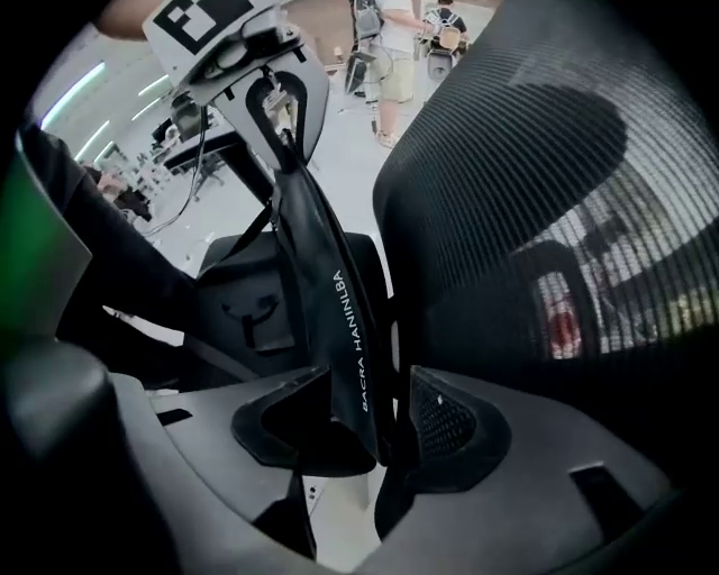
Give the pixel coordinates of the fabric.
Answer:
(321,292)

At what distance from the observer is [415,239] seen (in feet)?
0.51

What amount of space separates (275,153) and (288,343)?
289 mm

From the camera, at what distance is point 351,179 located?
1200mm

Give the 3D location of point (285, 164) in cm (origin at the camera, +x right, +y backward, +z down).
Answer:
(-7.4, -12.7, -11.2)

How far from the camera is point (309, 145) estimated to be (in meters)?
0.12

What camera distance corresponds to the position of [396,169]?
169mm

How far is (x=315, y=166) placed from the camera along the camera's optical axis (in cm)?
128.2

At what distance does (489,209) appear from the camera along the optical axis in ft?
0.28

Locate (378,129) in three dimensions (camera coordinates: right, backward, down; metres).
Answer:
(0.118, -1.412, -1.656)

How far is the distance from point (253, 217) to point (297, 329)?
129.2 centimetres

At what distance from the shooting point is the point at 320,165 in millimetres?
1280

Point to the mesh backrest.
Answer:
(540,170)

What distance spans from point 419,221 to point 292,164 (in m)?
0.13

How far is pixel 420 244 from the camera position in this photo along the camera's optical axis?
150 millimetres

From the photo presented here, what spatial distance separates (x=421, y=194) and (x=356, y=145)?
1.75m
